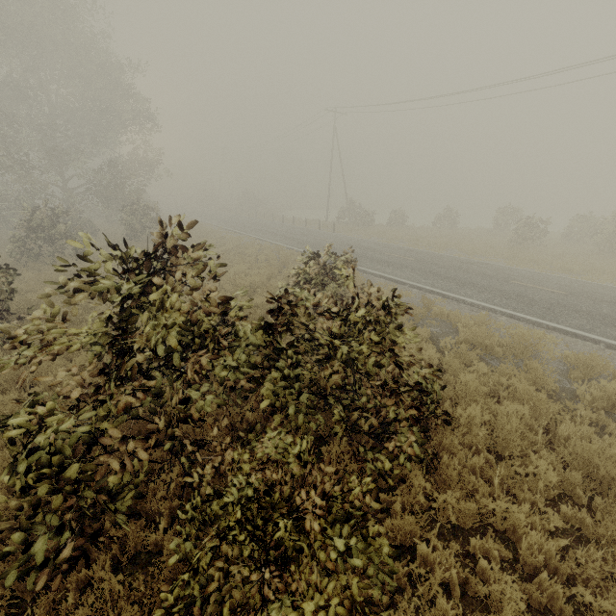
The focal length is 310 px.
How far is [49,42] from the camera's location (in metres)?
24.5

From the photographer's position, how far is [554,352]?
26.7ft

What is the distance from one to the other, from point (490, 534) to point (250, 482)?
142 inches

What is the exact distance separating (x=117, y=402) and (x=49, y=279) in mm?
12949

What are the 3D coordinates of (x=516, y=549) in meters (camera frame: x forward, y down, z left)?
(3.88, 3.04, -2.63)

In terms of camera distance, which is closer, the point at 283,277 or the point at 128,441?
the point at 128,441

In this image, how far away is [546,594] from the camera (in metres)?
3.36

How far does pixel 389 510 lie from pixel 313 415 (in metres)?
1.84

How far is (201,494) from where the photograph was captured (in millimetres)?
2277

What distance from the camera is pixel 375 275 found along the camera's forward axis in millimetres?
15094

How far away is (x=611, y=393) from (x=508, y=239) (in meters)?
21.4

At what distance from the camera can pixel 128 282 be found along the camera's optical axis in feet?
10.4

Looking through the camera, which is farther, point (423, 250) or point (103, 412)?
point (423, 250)

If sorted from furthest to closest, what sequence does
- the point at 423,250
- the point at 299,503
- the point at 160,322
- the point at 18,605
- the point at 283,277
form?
the point at 423,250
the point at 283,277
the point at 18,605
the point at 160,322
the point at 299,503

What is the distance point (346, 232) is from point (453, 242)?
391 inches

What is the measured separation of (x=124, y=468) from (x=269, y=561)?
1.94 m

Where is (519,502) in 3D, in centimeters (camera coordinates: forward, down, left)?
(439, 278, -301)

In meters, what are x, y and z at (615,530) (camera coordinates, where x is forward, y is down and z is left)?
(3.92, 2.83, -3.91)

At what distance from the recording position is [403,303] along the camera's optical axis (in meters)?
4.12

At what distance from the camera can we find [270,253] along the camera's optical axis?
671 inches

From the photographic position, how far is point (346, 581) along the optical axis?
85.0 inches

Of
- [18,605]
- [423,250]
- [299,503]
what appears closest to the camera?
[299,503]
